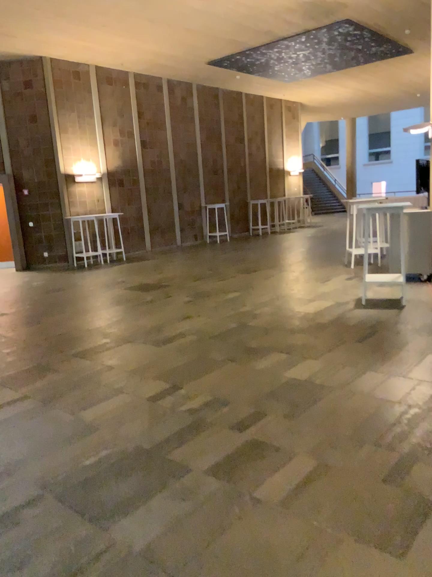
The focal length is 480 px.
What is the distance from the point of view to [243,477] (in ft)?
8.13

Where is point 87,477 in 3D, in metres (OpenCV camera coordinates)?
(-0.68, 1.04, 2.55)

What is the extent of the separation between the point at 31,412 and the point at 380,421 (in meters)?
2.38

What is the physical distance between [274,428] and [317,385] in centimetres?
71

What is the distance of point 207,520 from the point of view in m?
2.17

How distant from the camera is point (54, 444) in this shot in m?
2.93

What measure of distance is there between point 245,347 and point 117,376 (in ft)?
4.03

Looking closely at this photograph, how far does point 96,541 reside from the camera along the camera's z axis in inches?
82.2

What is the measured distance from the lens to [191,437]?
2916mm

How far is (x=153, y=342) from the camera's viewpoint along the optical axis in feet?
15.8

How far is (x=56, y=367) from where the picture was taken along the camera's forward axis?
4.31m

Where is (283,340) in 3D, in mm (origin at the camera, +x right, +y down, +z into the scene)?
(662, 561, 4621)

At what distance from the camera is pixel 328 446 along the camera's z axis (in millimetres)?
2711

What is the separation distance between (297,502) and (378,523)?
0.37 metres

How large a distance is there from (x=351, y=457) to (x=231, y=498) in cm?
71

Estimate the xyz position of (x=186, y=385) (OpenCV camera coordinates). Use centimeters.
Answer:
(-22, 80, 370)

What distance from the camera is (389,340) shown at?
4402 mm
